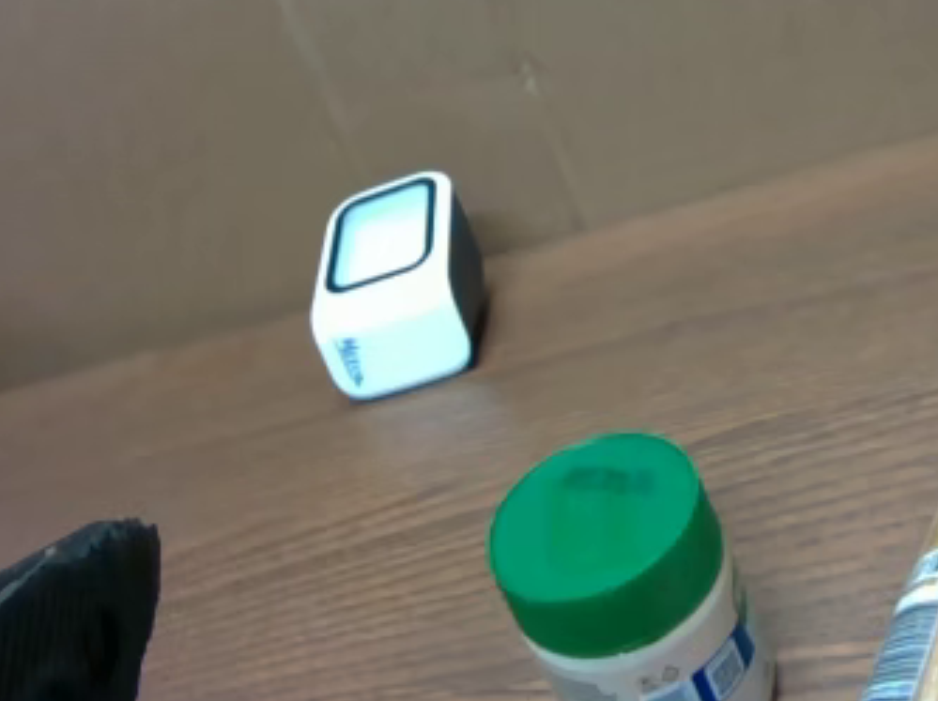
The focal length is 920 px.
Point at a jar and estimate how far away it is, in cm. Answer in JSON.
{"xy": [612, 564], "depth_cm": 24.2}
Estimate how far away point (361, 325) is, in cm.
52.2
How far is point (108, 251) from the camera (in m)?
0.742
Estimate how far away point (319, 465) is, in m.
0.502
